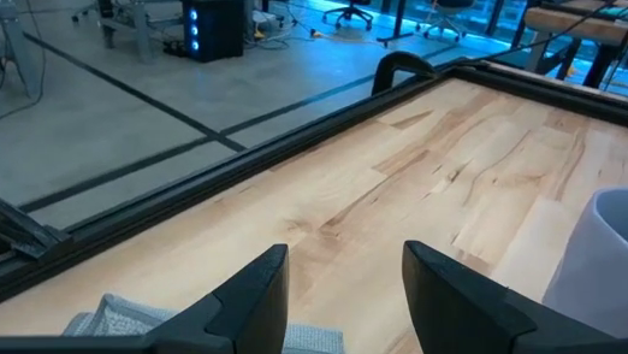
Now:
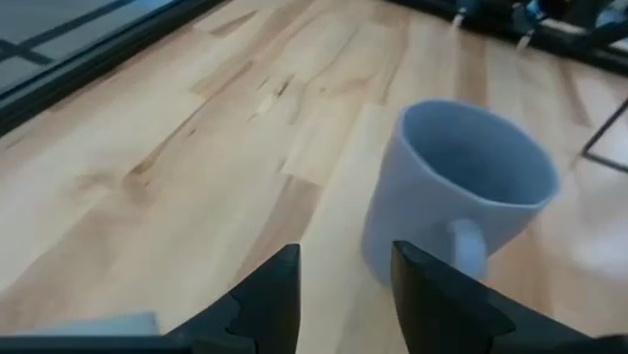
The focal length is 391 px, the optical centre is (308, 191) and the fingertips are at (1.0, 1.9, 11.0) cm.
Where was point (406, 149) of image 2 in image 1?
[600, 223]
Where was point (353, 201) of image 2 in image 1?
[525, 284]
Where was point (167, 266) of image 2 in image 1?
[351, 301]
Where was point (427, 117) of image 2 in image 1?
[621, 202]
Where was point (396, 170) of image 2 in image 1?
[585, 245]
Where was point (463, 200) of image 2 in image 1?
out of view
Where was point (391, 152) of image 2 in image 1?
[582, 227]
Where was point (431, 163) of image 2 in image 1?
out of view
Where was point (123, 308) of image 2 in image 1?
[314, 325]
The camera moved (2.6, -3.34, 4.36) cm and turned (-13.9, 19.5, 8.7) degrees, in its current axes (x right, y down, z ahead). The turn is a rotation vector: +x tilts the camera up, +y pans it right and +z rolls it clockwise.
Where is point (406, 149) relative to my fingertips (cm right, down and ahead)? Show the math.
Match in image 1: (600, 223)
Lens distortion: small
With the camera's turn undone = (600, 223) rotated by (13.9, -19.5, -8.7) degrees = (428, 100)
Disparity in y = 100 − 149 = -49 px
Pixels from centre = 100 − 191 = -91 px
Depth = (focal length × move down − pixels from centre × move ahead) / disparity = (391 × (-3.34) − (-91) × 4.36) / (-49) = (-1305.94 − (-396.76)) / (-49) = -909.18 / (-49) = 18.6 cm
Right of the camera = (x − centre x) × depth / focal length = (406 − 308) × 18.6 / 391 = 4.7 cm
Down from the camera = (y − centre y) × depth / focal length = (149 − 191) × 18.6 / 391 = -2.0 cm
Offset = (right, down, depth) − fingertips = (4.7, -2.0, 18.6) − (1.0, 1.9, 11.0) = (3.7, -3.9, 7.6) cm
Between the fingers? no
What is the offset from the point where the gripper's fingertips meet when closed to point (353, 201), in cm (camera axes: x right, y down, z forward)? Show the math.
Match in image 1: (525, 284)
Lens distortion: small
With the camera's turn undone = (525, 284) rotated by (13.9, -19.5, -8.7) degrees = (374, 162)
Disparity in y = 162 − 201 = -39 px
Pixels from centre = 162 − 191 = -29 px
Depth = (focal length × move down − pixels from centre × move ahead) / disparity = (391 × (-3.34) − (-29) × 4.36) / (-39) = (-1305.94 − (-126.44)) / (-39) = -1179.5 / (-39) = 30.2 cm
Right of the camera = (x − centre x) × depth / focal length = (353 − 308) × 30.2 / 391 = 3.5 cm
Down from the camera = (y − centre y) × depth / focal length = (201 − 191) × 30.2 / 391 = 0.8 cm
Offset = (right, down, depth) − fingertips = (3.5, 0.8, 30.2) − (1.0, 1.9, 11.0) = (2.5, -1.1, 19.2) cm
Between the fingers? no
